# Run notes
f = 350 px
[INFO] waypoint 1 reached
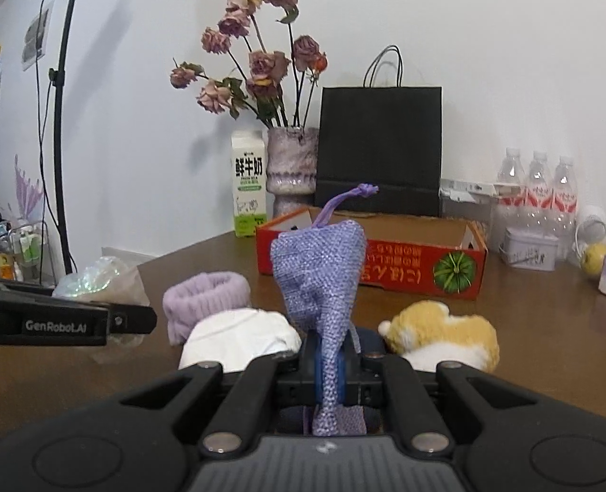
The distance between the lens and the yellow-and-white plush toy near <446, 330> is 25.1 cm.
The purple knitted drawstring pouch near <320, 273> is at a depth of 13.9 cm.
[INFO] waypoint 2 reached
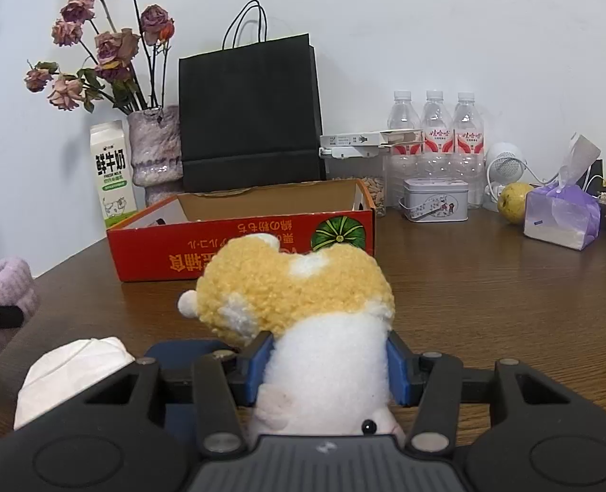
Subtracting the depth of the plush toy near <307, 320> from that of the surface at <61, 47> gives 54.9 cm.
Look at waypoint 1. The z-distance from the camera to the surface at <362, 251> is 14.5 cm.
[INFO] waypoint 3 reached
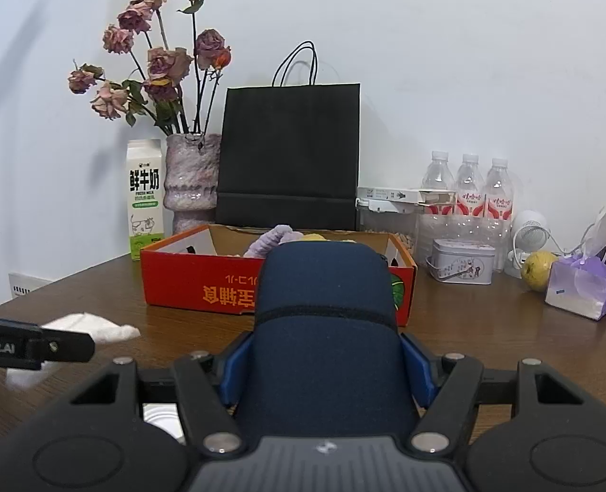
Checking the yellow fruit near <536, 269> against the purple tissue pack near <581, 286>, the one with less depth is the purple tissue pack.
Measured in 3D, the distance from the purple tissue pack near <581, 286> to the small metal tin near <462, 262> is 20.7 cm.
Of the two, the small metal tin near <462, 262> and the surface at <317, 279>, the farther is the small metal tin near <462, 262>.
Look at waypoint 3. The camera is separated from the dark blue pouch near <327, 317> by 12.9 cm.
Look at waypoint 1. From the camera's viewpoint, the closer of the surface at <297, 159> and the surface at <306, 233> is the surface at <306, 233>.
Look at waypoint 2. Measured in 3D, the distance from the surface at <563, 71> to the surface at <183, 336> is 82.7 cm.
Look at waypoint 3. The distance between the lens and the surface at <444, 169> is 63.2 cm.
